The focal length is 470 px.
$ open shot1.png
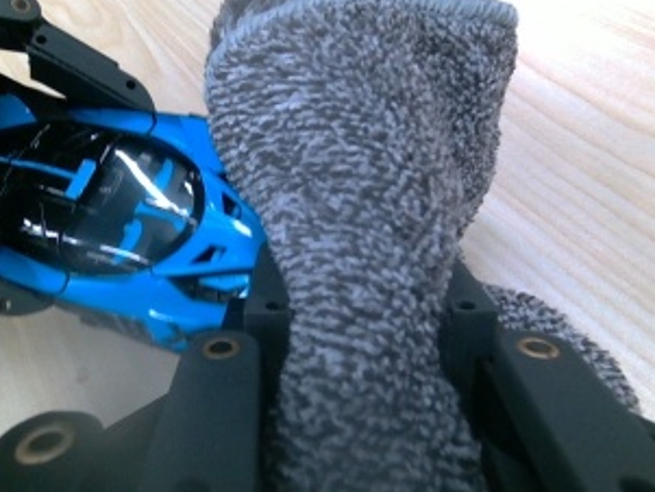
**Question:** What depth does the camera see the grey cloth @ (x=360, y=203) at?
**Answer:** 78 mm.

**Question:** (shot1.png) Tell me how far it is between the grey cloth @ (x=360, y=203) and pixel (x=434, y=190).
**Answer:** 14 mm.

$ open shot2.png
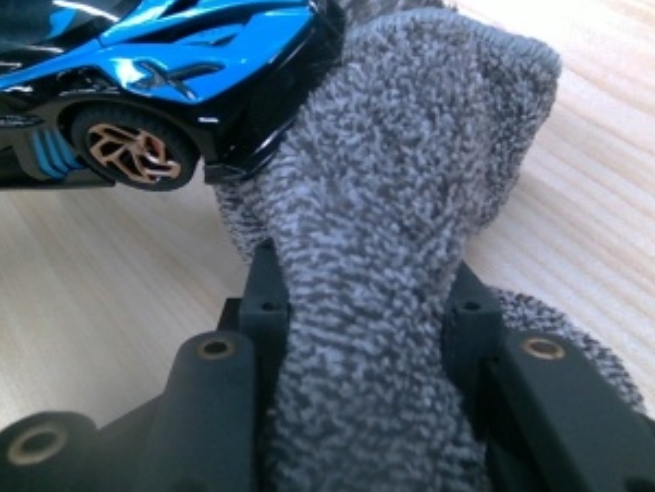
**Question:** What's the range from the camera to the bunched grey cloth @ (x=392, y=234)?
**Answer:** 77 mm.

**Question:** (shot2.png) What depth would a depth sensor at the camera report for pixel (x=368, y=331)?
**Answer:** 70 mm.

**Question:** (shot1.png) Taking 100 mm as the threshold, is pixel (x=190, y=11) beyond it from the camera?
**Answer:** Yes.

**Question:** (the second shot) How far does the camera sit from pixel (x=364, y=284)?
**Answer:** 73 mm.

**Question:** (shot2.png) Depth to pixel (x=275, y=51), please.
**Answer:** 80 mm.

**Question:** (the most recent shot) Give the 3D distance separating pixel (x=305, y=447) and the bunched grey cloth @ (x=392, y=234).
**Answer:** 35 mm.

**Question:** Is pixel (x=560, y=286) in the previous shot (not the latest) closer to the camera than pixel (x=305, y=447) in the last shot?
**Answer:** No.

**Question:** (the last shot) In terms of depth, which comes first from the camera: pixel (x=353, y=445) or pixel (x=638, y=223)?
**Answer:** Pixel (x=353, y=445).

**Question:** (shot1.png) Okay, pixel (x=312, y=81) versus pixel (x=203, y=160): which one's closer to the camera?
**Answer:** Pixel (x=312, y=81).

